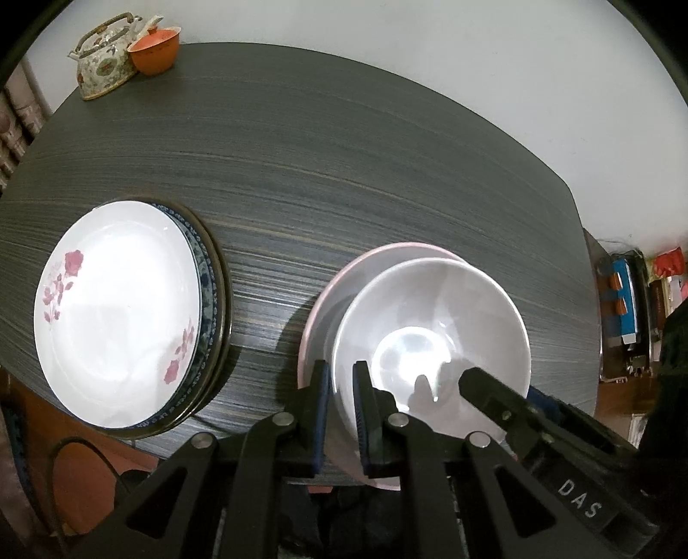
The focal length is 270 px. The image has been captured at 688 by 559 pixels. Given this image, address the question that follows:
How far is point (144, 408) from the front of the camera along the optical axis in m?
0.125

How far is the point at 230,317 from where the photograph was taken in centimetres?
17.1

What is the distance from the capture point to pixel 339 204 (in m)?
0.241

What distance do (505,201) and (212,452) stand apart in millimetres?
424

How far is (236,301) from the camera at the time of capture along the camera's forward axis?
19.0 cm

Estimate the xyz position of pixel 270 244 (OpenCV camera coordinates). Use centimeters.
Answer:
(-6.1, -2.9, 21.1)

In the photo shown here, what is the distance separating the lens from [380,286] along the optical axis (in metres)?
0.133

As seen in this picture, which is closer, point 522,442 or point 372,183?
point 522,442

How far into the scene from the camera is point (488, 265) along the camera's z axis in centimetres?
27.7

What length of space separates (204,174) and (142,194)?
0.216 ft

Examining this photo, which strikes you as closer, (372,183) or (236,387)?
(236,387)

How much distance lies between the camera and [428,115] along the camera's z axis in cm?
34.0

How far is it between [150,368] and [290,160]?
222mm

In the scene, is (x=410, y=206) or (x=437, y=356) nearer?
(x=437, y=356)

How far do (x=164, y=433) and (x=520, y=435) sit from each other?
22.8 centimetres

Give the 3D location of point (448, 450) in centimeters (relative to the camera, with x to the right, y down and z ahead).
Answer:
(3.3, 5.2, 6.4)

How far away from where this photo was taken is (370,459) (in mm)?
63

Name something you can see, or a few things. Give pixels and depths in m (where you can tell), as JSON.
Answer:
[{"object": "white bowl", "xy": [430, 327], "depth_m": 0.165}, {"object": "floral teapot", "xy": [105, 55]}, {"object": "orange cup", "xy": [154, 45]}, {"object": "dark striped table", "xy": [344, 172], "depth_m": 0.255}, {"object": "rose-patterned white plate", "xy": [116, 309], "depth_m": 0.148}, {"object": "pink plate", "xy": [378, 262], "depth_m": 0.143}]
